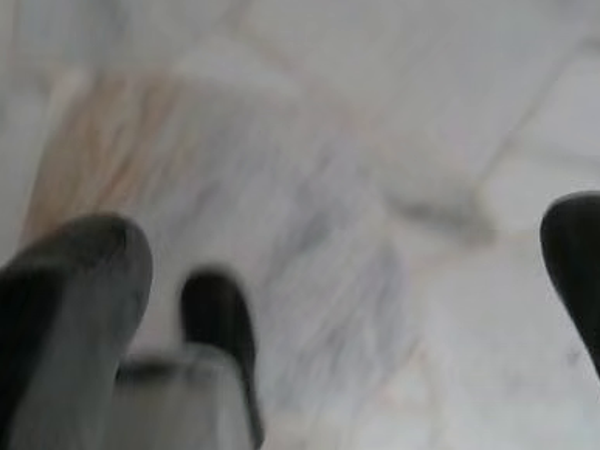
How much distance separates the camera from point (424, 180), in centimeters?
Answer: Its depth is about 65.9 centimeters.
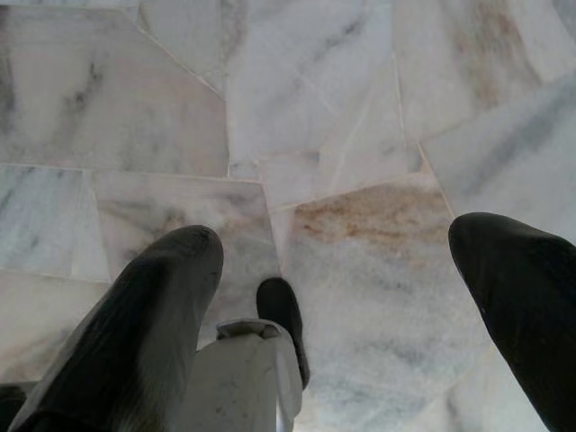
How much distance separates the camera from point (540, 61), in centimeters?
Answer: Its depth is about 63.8 centimeters.
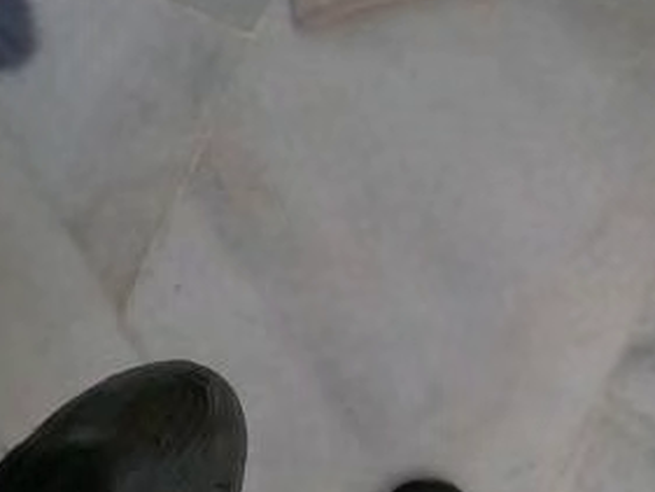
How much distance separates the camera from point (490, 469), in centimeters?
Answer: Its depth is about 61.5 centimeters.
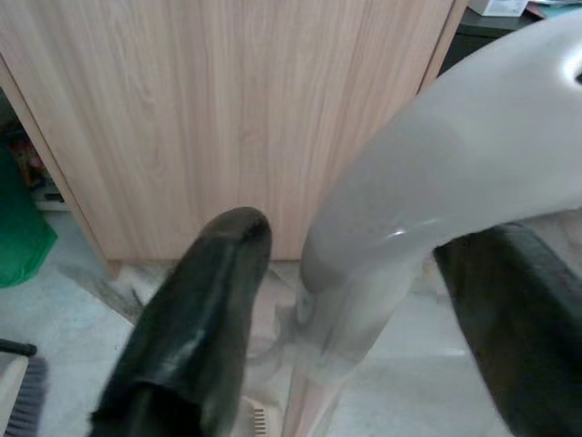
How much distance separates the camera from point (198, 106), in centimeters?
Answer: Its depth is about 52.6 centimeters.
